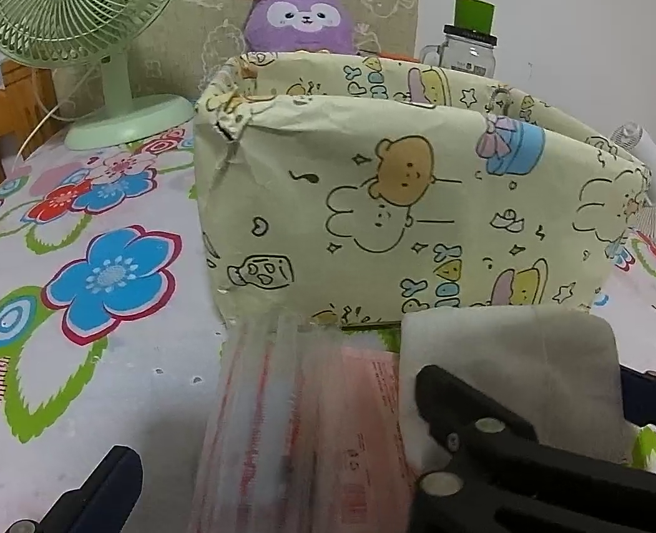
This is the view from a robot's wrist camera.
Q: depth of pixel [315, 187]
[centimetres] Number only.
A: 11.5
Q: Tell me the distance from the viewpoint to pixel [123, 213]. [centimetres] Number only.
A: 24.3
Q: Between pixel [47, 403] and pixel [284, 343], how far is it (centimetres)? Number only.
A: 10.7
